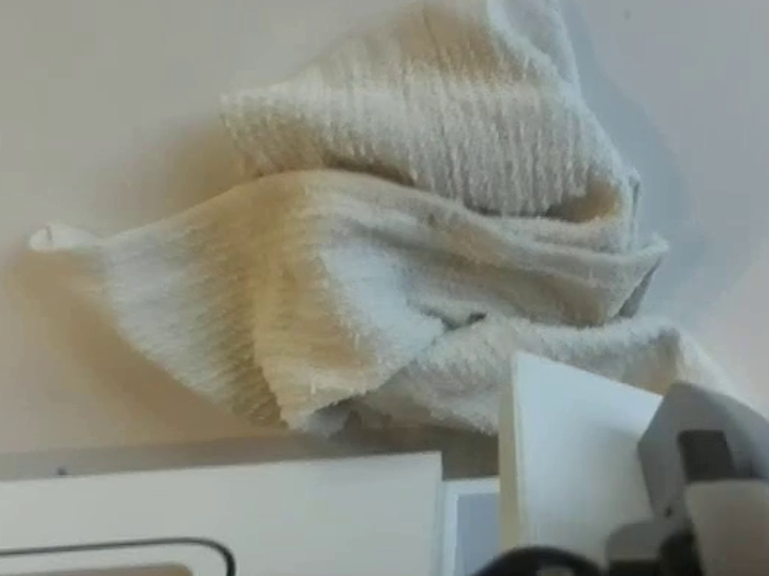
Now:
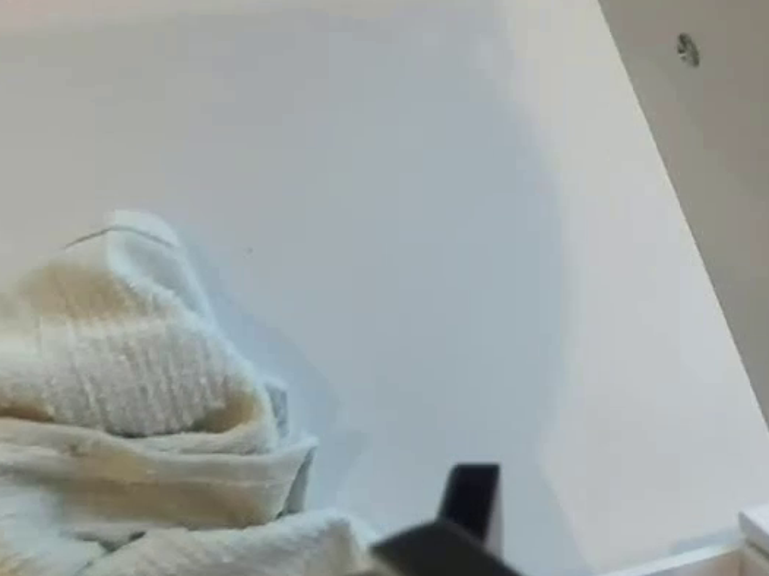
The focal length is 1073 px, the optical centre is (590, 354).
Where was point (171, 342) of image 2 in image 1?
[543, 118]
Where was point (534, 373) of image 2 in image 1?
out of view
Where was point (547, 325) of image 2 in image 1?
out of view
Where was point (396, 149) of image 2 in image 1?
out of view
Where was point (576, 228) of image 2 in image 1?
out of view
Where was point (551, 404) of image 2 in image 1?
out of view
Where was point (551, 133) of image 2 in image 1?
out of view
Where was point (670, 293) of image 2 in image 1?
out of view
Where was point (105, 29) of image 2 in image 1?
out of view
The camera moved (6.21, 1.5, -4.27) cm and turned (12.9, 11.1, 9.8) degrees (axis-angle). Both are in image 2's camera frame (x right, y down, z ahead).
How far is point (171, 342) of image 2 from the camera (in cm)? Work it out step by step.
Match in image 1: (543, 118)
Lens distortion: small
With the camera's turn undone = (543, 118) rotated by (-12.9, -11.1, -9.8) degrees = (314, 389)
Disparity in x = 314 - 171 = 143 px
Pixels from centre = 314 - 590 = -276 px
Depth = (focal length * move right - pixels from centre * move ahead) / disparity = (1073 * 6.21 - (-276) * (-4.27)) / 143 = (6663.33 - 1178.52) / 143 = 5484.81 / 143 = 38.4 cm
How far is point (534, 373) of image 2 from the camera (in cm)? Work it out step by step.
Match in image 1: out of view, so can't triangulate
Depth: about 47.1 cm
